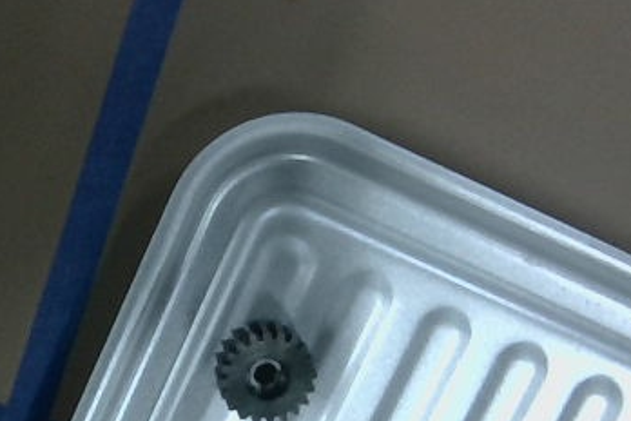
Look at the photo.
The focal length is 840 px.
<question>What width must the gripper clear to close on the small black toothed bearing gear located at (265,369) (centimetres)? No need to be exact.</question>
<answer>approx. 2 centimetres</answer>
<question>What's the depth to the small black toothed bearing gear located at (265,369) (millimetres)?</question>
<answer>approx. 189 millimetres</answer>
